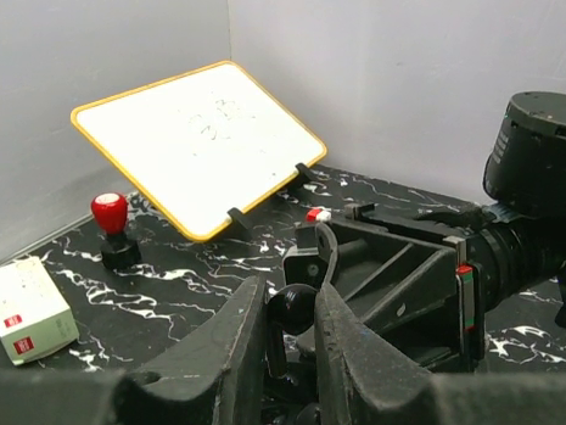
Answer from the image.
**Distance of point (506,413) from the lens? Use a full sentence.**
The z-distance from the camera to point (506,413) is 3.1 cm.

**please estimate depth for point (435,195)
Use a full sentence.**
The camera sees point (435,195) at a depth of 64.1 cm.

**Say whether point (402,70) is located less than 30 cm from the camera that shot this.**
nope

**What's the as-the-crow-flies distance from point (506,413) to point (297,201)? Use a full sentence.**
The distance from point (506,413) to point (297,201) is 60.3 cm.

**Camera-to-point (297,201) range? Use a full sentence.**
From the viewpoint of this photo, point (297,201) is 63.3 cm away.

